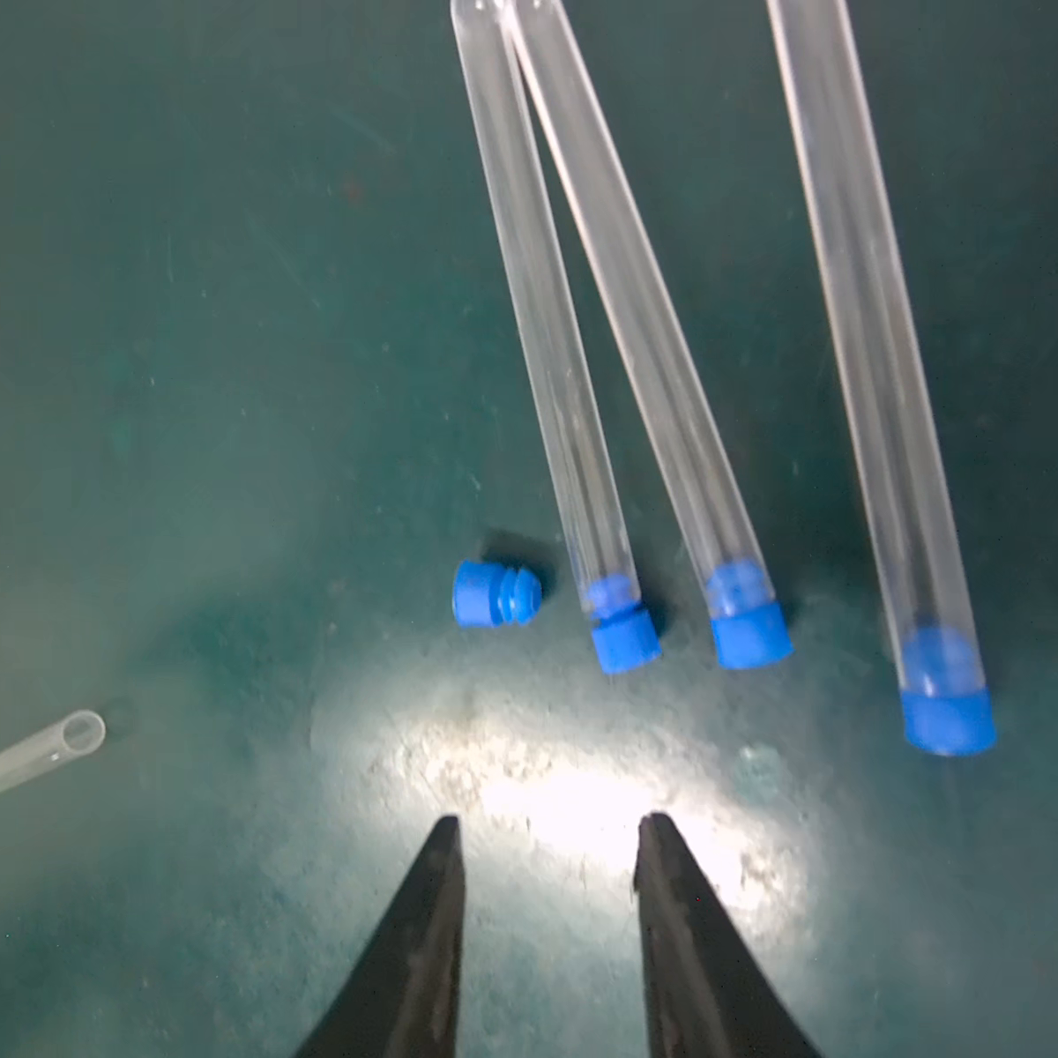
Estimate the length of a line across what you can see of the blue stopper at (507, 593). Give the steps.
Real size ≈ 2.3 cm
Opposite edges: (454, 593), (540, 593)
Size in the image = 540 − 454 = 86 px
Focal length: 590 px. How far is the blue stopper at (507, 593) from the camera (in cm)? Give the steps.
Depth = focal length × real size / size in the image = 590 × 2.3 / 86 = 15.8 cm
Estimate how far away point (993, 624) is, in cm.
12.4
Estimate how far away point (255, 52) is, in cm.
18.6
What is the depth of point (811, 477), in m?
0.135
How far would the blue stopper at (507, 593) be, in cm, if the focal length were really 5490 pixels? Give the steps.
Depth = focal length × real size / size in the image = 5490 × 2.3 / 86 = 146.8 cm
